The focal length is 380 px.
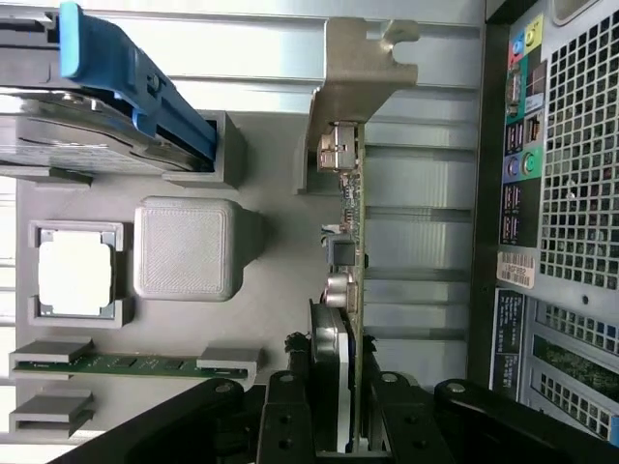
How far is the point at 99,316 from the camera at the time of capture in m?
0.233

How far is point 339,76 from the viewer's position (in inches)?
3.66

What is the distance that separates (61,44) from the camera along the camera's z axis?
0.082 m

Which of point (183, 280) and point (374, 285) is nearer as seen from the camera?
point (183, 280)

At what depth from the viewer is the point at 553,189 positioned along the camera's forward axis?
0.605 feet

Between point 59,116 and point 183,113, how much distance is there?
0.176 ft

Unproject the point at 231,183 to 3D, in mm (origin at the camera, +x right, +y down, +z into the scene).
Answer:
(-45, -31, 222)

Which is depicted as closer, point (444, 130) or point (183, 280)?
point (183, 280)

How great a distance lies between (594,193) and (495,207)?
2.92 inches

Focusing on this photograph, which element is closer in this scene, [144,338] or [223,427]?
[223,427]

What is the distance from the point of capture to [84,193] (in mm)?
240

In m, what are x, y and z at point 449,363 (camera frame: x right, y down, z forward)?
(0.094, 0.085, 0.252)

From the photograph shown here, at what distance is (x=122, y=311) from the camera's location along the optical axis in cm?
23.2

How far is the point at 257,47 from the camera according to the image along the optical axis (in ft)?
0.799

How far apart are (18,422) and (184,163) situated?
0.191 m

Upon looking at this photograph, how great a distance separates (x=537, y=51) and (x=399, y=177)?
0.099 metres

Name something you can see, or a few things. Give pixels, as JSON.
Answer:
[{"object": "upright gpu", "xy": [355, 233]}]

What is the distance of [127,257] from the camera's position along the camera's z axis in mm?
241
